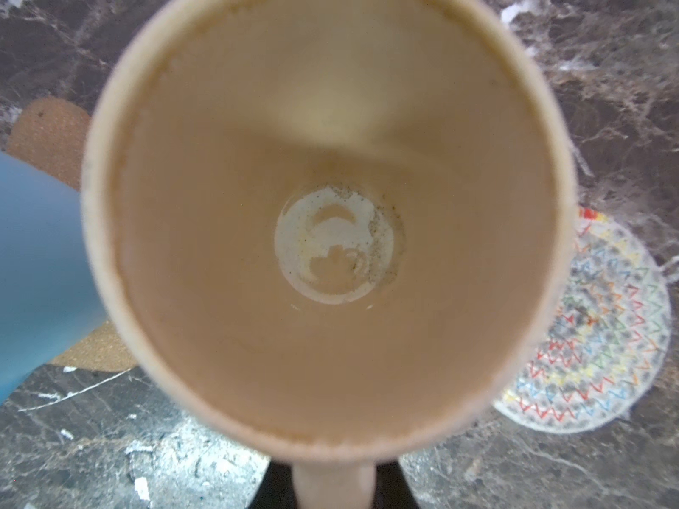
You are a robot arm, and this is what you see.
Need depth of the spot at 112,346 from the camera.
0.134 m
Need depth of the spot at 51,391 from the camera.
0.139 m
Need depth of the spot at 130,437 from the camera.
0.140 m
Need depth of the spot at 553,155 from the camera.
0.053 m
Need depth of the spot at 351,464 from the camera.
0.049 m
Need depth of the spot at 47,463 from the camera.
0.138 m
